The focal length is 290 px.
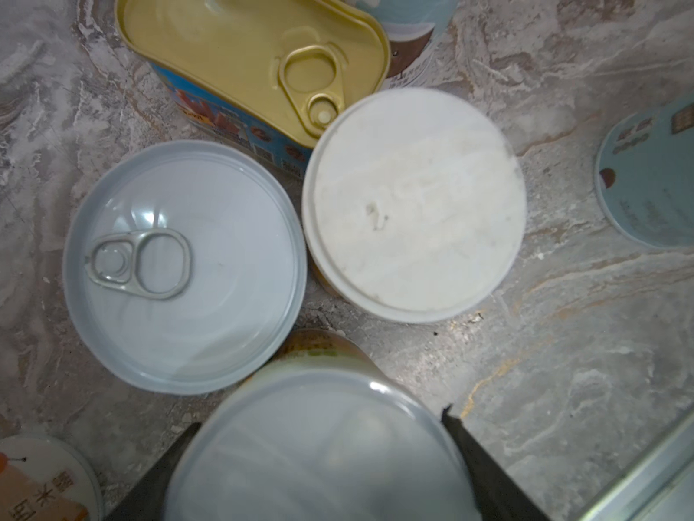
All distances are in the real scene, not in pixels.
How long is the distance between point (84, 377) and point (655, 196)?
11.56 inches

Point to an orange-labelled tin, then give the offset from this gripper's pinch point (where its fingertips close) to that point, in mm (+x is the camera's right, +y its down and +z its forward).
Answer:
(2,487), offset (-126, 30, 8)

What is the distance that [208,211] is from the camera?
0.09 meters

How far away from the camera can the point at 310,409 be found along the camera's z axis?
0.07m

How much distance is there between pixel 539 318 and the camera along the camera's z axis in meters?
0.17

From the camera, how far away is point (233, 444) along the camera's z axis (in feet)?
0.21

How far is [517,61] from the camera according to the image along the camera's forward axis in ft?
0.60

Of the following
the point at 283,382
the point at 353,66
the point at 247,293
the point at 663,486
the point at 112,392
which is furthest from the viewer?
the point at 663,486

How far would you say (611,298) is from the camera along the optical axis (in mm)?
177

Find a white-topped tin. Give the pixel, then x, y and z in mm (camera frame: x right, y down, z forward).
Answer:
(412, 203), at (18, -15, 86)

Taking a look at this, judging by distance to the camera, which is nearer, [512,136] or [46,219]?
[46,219]

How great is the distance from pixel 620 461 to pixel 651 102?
0.19m

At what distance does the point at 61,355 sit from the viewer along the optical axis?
13.3cm

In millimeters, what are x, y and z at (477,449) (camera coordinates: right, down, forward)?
(35, 47, 81)

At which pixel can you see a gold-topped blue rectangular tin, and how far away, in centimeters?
(250, 59), 11.1 centimeters

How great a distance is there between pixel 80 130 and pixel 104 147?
1.6cm

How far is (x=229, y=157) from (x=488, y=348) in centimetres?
15.4

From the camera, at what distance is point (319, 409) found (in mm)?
69

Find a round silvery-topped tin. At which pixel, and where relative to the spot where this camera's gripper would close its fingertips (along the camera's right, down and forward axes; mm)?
[318, 433], offset (3, -15, -24)

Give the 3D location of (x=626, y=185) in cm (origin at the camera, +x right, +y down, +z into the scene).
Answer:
(14.3, -3.6, 16.7)

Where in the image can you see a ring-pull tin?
(182, 266)

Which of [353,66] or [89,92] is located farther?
[89,92]
